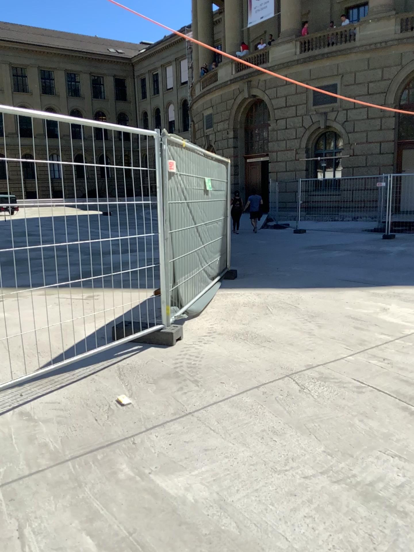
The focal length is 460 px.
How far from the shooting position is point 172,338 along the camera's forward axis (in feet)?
14.7

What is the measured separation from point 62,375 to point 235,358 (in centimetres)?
144

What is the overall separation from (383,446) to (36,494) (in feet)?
6.12

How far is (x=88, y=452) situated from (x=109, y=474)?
0.85 ft

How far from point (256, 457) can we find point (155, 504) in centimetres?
64

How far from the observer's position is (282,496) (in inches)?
86.5

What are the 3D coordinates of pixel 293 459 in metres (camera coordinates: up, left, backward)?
(-1.00, -0.46, -2.49)

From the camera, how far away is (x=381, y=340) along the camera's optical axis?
4.40m

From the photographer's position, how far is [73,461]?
2506 mm

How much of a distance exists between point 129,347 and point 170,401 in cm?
116

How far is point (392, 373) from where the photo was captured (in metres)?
3.64

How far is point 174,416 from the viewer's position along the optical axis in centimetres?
299

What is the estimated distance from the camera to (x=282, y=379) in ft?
11.6

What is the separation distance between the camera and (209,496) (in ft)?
7.25

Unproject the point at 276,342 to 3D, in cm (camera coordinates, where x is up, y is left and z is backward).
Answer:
(-65, -65, -438)

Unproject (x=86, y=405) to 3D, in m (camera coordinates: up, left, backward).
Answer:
(-0.90, 0.84, -3.15)

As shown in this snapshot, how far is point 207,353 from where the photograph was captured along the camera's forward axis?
412 cm
